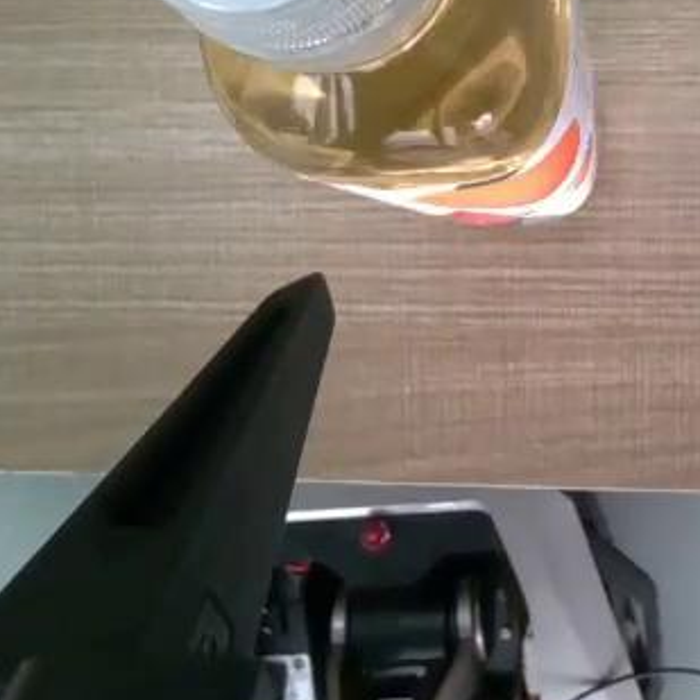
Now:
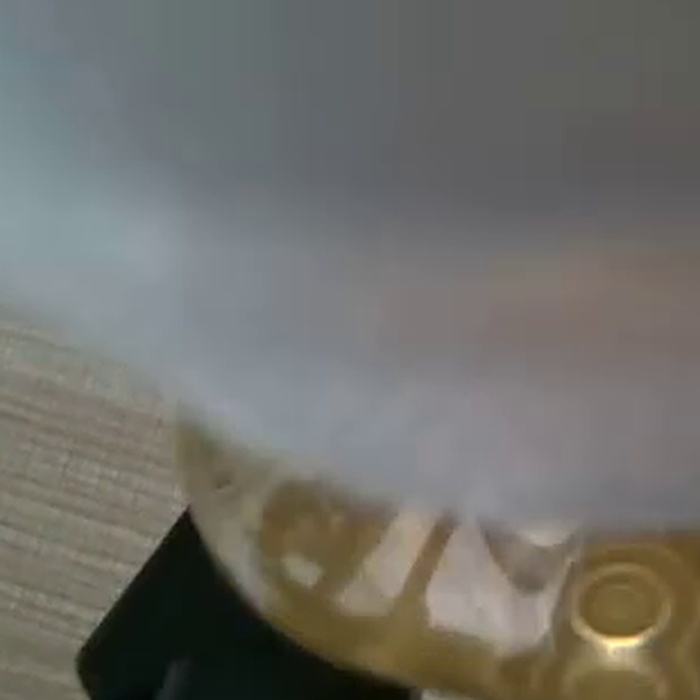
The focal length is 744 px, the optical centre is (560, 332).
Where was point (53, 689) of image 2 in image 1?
[38, 342]
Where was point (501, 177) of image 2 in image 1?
out of view
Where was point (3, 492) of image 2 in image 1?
out of view
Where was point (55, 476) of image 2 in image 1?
out of view
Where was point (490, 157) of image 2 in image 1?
out of view
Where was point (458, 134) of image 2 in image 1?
out of view
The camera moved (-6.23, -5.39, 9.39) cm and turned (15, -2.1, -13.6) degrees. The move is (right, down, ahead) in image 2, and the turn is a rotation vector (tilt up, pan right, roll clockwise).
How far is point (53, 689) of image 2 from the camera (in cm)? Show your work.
Match in image 1: (38, 342)
Lens distortion: small
With the camera's turn undone = (38, 342) rotated by (-15, 2.1, 13.6) degrees = (59, 416)
Disparity in y = 416 − 689 = -273 px
Pixels from centre = 416 − 332 = 84 px
Depth = (focal length × move down − pixels from centre × move ahead) ÷ disparity = (744 × (-5.39) − 84 × 9.39) ÷ (-273) = (-4010.16 − 788.76) ÷ (-273) = -4798.92 ÷ (-273) = 17.6 cm
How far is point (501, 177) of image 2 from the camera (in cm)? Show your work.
Match in image 1: out of view, so can't triangulate
Depth ≈ 17.8 cm
